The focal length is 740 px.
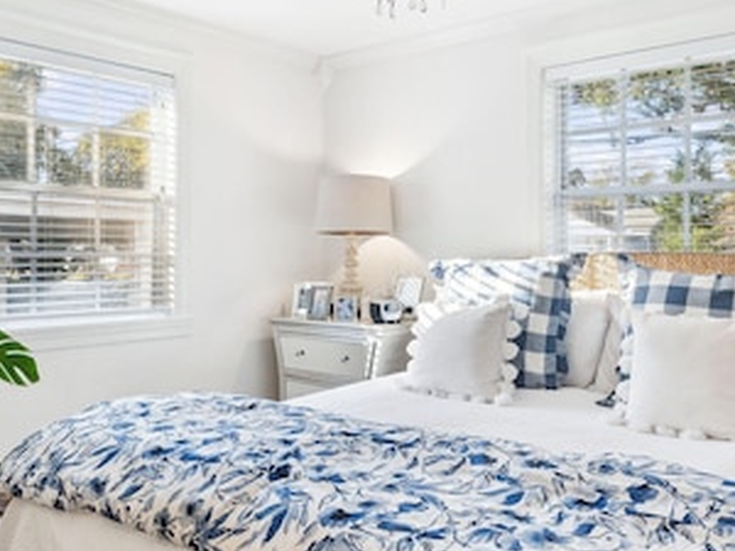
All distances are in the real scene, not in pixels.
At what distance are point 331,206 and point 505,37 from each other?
1.19 metres

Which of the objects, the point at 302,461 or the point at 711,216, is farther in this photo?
the point at 711,216

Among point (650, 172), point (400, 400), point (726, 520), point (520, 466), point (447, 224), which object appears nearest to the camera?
point (726, 520)

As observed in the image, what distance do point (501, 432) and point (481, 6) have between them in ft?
6.90

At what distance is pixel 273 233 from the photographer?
4.17m

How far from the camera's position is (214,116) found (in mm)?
3926

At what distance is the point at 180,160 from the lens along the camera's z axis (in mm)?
3792

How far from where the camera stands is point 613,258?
2989 mm

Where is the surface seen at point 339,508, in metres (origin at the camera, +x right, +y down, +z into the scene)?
(-0.04, 0.42, 1.33)

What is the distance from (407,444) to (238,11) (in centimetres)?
256

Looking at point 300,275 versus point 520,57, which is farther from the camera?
point 300,275

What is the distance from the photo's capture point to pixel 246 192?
4.05 m

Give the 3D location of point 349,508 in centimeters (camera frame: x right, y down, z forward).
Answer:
(-3, 42, 133)

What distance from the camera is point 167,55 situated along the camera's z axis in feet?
12.2

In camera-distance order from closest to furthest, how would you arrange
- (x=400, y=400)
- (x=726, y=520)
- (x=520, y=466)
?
(x=726, y=520), (x=520, y=466), (x=400, y=400)

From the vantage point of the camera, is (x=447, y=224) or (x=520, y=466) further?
(x=447, y=224)

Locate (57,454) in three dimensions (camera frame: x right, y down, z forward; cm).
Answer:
(-74, 44, 191)

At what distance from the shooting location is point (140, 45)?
3.64 metres

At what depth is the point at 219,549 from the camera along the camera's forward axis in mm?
1390

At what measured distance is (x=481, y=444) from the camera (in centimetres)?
170

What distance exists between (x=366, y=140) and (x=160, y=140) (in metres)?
1.07

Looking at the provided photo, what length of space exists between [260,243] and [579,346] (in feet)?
6.59

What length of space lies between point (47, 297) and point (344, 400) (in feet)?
5.14
